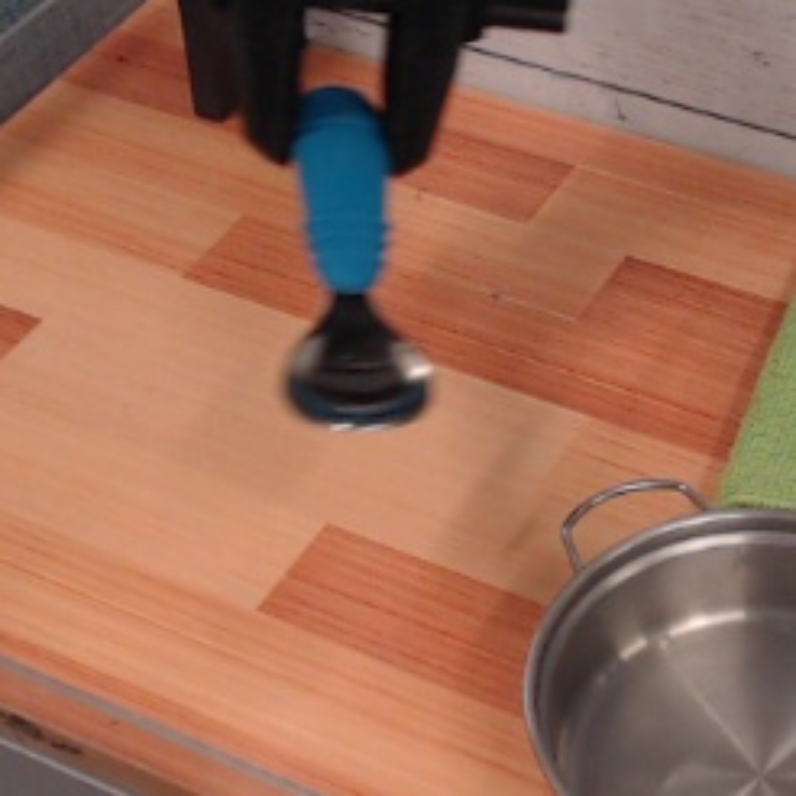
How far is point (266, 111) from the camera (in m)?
0.460
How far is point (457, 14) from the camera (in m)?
0.449
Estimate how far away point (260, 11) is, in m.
0.444
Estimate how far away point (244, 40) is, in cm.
44.8
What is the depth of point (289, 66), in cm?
45.3
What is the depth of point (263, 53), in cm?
45.0
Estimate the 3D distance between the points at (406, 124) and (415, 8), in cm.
3.0
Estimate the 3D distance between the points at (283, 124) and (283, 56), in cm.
1.8
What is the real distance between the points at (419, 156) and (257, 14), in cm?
5.2
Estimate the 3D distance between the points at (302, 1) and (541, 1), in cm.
5.6
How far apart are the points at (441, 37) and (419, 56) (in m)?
0.007
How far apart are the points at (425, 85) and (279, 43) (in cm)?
3.5
